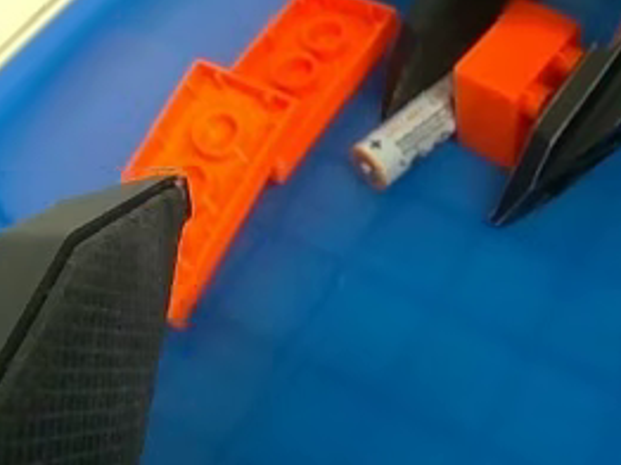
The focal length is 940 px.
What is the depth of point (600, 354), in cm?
20.9
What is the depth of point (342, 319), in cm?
21.9
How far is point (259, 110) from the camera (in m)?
0.236
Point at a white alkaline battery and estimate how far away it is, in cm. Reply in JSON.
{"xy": [385, 155], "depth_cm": 23.4}
